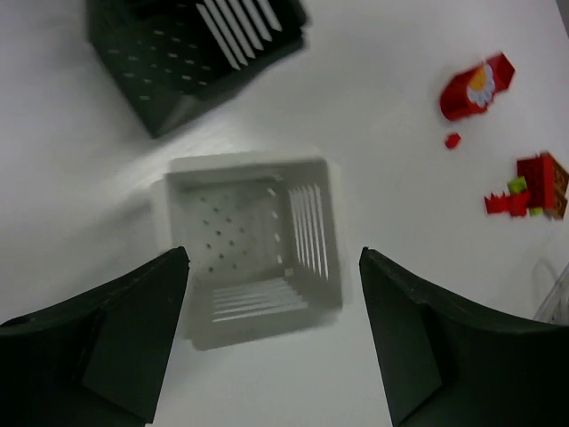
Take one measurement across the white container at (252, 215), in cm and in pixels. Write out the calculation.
Physical span ≈ 8.5 cm
Edges: (241, 154), (258, 338)
Span in the image = √((258 − 241)² + (338 − 154)²) = 185 px
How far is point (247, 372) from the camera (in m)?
0.27
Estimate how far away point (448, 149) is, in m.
0.38
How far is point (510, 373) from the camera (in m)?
0.05
